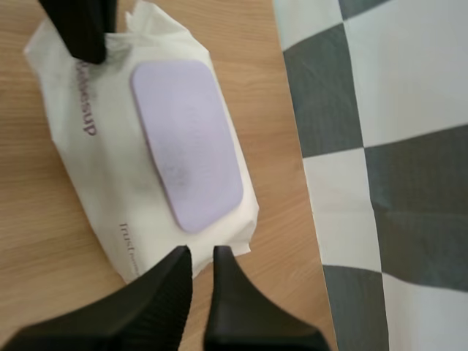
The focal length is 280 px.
- When the lid is pulled away from the pack, which side of the lid goes first, right or left?
= right
- To widen the gap between the pack and the lid, which way in the picture should the pack be slid, left or right?
= left
